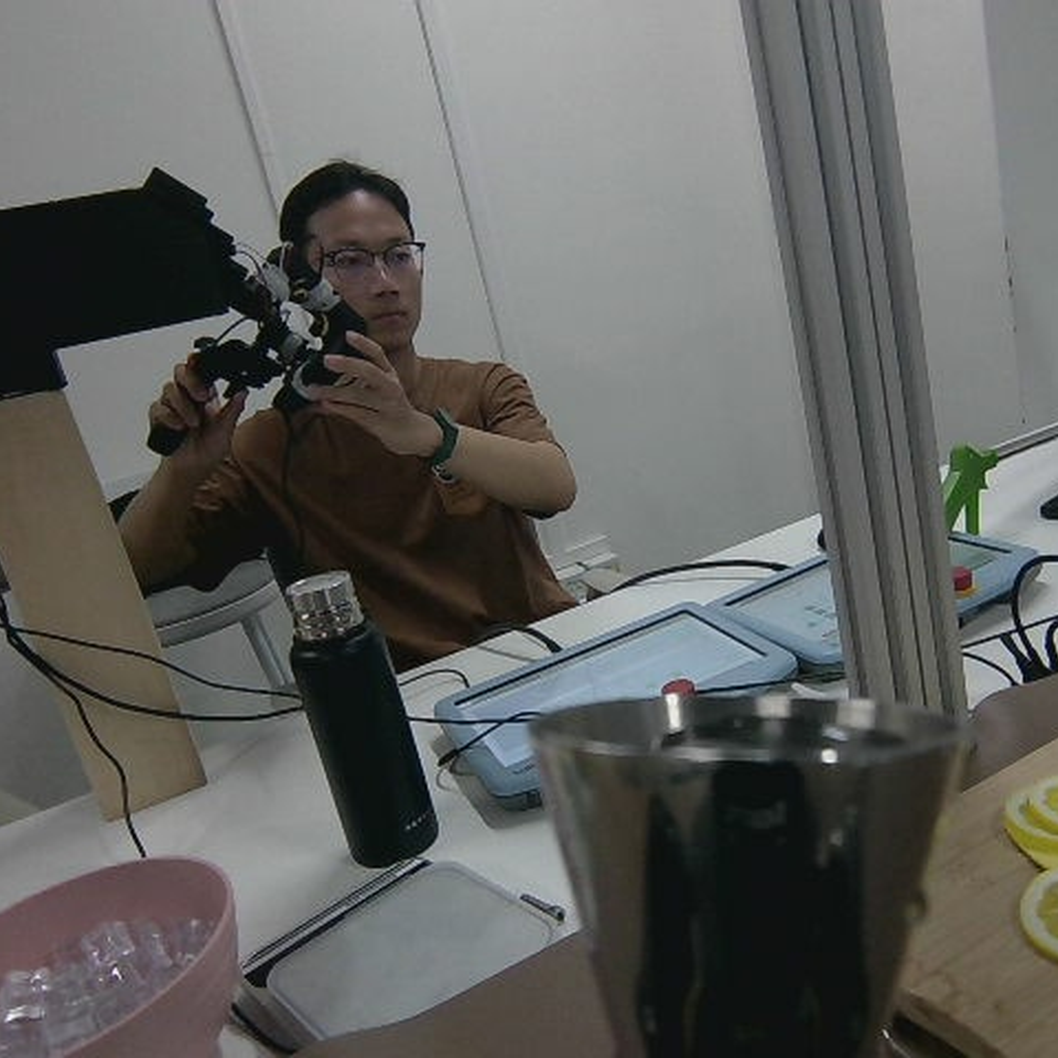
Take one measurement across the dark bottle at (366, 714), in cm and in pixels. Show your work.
True size ≈ 6.6 cm
Edges: (313, 731), (402, 704)
Apparent size = √((402 - 313)² + (731 - 704)²) = 93 px
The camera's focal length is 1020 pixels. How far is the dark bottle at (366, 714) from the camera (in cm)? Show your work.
Depth = focal length × true size / apparent size = 1020 × 6.6 / 93 = 72.4 cm
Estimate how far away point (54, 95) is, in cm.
193.1
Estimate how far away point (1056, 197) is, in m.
2.338
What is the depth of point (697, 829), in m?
0.191
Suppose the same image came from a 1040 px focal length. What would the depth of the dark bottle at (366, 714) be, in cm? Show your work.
Depth = focal length × true size / apparent size = 1040 × 6.6 / 93 = 73.8 cm
